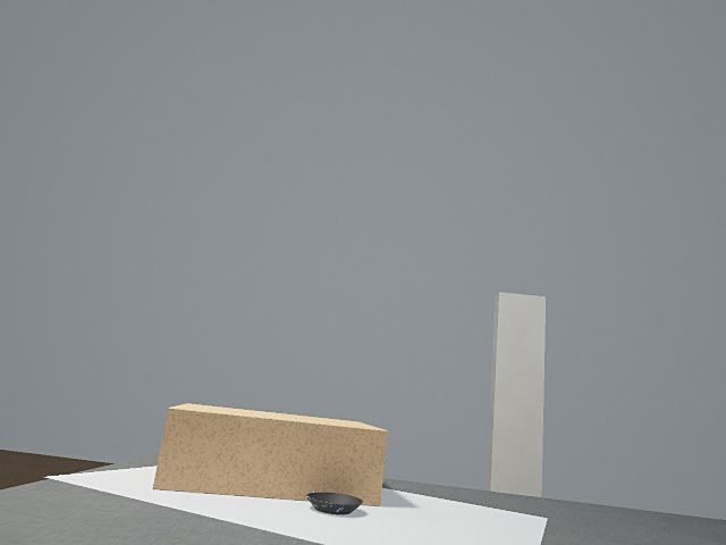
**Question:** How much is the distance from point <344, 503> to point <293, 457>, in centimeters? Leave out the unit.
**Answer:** 6.7

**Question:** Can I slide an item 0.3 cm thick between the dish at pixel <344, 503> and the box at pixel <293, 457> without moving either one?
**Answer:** Yes.

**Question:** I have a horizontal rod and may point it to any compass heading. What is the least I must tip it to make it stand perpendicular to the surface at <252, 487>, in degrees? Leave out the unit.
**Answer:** 0

